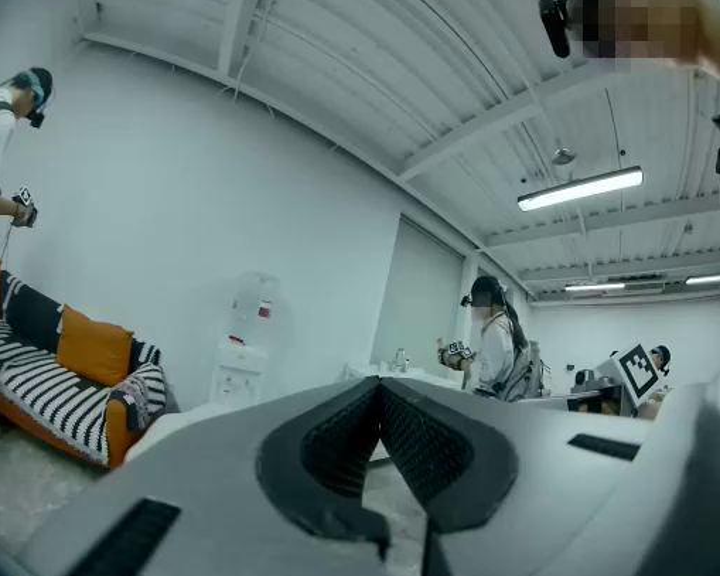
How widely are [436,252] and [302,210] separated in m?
1.973

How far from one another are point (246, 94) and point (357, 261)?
6.157 ft

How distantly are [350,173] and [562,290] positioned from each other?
555.4 cm

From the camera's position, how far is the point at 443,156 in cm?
166.2

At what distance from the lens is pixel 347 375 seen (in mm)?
1848

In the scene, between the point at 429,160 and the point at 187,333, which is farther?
the point at 429,160

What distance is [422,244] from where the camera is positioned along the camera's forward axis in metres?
2.741

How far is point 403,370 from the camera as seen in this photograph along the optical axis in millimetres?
2105

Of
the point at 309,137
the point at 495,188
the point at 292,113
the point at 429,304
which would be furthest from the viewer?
the point at 429,304

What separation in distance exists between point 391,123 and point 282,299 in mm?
1836

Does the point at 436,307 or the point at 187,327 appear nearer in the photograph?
the point at 187,327

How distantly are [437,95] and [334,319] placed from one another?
2.071 metres

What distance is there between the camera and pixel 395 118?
1.581 metres

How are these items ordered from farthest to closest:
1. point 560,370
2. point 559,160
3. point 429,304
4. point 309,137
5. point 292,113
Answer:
point 560,370 > point 429,304 > point 309,137 > point 292,113 > point 559,160

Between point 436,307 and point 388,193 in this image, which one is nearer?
point 388,193

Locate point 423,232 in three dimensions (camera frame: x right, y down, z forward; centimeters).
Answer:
(86.6, -75.7, 277.0)

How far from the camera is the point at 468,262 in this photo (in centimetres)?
322.4

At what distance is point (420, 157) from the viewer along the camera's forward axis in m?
1.832

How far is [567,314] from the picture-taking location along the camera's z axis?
3.713 m

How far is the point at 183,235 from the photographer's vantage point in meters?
1.270

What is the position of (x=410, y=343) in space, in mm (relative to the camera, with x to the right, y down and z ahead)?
(603, 668, 2475)

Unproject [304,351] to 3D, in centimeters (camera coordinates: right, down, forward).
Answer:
(-45.2, 52.0, 169.9)

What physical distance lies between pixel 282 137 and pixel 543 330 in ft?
20.487
